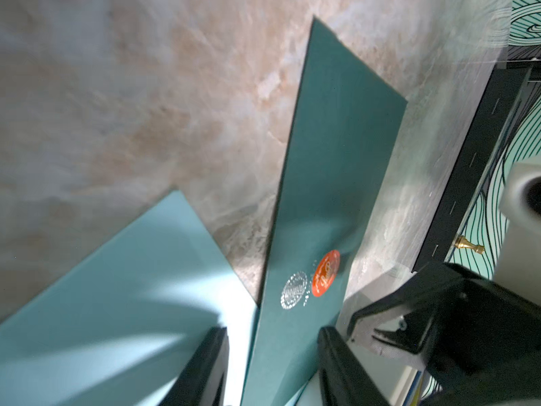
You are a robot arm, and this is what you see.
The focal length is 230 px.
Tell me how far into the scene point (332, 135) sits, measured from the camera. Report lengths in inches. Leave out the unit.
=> 4.3
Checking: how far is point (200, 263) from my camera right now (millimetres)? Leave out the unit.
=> 79
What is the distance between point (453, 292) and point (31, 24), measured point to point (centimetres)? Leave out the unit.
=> 21.2
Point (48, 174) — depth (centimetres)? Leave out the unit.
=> 4.6
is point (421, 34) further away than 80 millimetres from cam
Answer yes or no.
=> Yes
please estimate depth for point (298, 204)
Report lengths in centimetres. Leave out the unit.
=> 10.7
